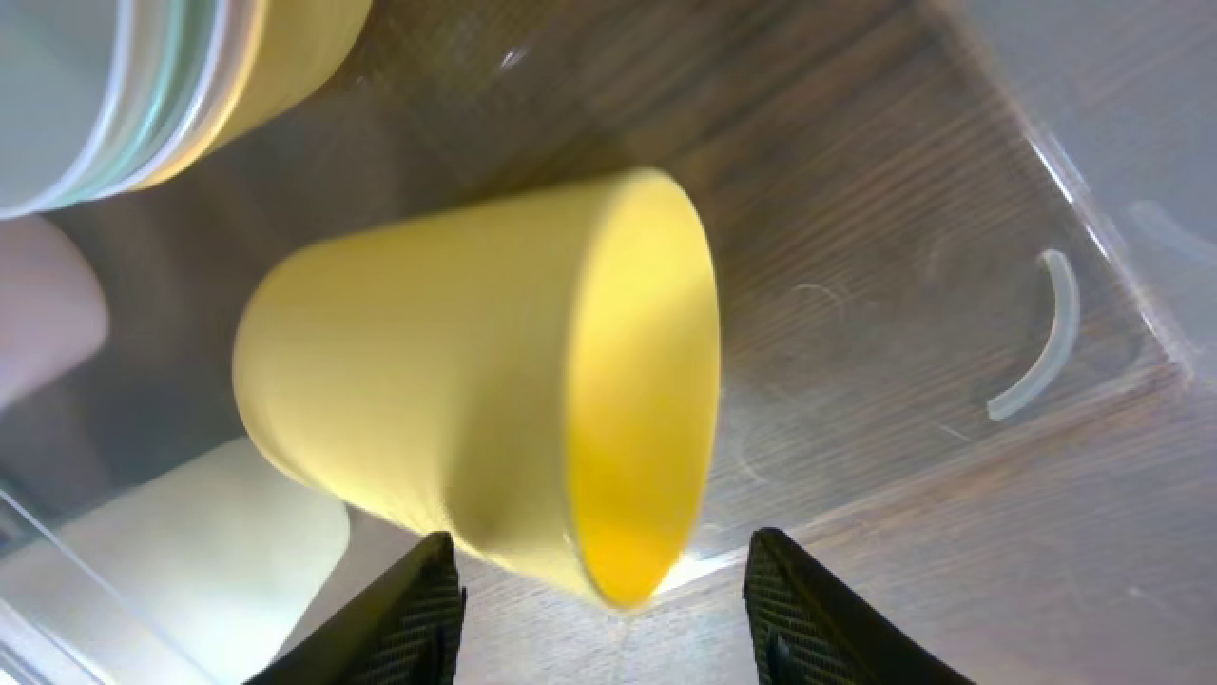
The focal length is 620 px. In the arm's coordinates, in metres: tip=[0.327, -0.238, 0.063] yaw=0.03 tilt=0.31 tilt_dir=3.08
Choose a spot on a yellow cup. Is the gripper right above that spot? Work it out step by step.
Yellow cup: at (415, 343)
Spot straight below the gripper: (692, 370)
Gap right in the image ≈ -0.036 m
Gap up in the image ≈ 0.028 m
Image right, in the arm's axes = (cos(yaw), sin(yaw)) = (cos(0.03), sin(0.03)) = (1.000, 0.030)
Image up, in the arm's axes = (-sin(yaw), cos(yaw)) = (-0.030, 1.000)
Move = gap right × image right + gap up × image up = -0.036 × (1.000, 0.030) + 0.028 × (-0.030, 1.000) = (-0.037, 0.027) m
Target = tip + move = (0.327, -0.238) + (-0.037, 0.027) = (0.290, -0.211) m
Distance to move = √((-0.037)² + 0.027²) = 0.046 m
Lined up (within 0.02 m)? 0.046 ≥ 0.02, so no
